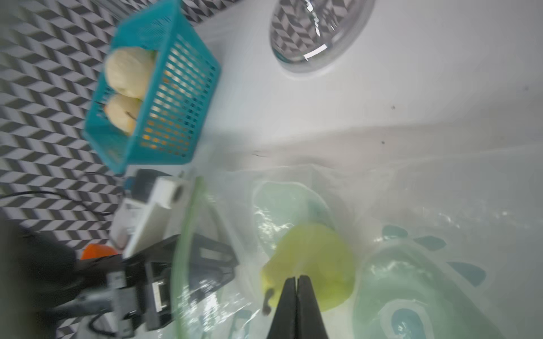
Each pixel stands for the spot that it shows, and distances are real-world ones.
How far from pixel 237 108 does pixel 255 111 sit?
0.04m

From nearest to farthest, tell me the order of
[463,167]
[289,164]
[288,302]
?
[288,302] < [463,167] < [289,164]

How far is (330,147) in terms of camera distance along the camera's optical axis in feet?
0.71

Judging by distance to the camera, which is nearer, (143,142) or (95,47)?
(143,142)

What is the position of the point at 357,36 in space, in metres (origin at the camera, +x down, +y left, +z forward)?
(-0.154, -0.091, 0.224)

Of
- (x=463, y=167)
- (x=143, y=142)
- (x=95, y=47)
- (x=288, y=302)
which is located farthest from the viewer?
(x=95, y=47)

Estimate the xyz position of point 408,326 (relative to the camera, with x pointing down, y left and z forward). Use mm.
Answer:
(112, -100, 149)

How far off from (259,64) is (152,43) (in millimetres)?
305

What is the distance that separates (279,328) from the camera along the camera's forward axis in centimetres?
6.4

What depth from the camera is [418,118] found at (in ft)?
0.58

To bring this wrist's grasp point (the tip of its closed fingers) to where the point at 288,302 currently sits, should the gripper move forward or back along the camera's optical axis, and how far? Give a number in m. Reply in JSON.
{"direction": "back", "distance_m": 0.019}

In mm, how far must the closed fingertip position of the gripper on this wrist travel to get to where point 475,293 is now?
144

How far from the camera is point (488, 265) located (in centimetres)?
13.6

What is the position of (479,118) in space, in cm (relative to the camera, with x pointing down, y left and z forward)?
(-4.3, -16.1, 15.3)

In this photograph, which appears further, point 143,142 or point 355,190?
point 143,142

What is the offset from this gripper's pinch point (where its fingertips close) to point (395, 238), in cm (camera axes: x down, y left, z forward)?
(0.1, -9.5, 7.3)

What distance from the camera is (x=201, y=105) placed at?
34.6 cm

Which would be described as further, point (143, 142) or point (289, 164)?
point (143, 142)

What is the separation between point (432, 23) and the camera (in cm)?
18.7

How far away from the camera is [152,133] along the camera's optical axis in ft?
0.94

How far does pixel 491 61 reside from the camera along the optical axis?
6.18 inches

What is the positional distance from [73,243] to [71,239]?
0.040 ft

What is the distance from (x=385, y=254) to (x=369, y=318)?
52 mm

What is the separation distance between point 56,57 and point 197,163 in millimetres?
432

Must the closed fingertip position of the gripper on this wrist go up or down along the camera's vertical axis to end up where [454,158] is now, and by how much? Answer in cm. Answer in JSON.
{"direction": "up", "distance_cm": 6.4}

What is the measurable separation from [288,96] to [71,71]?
558 millimetres

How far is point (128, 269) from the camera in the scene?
17.7cm
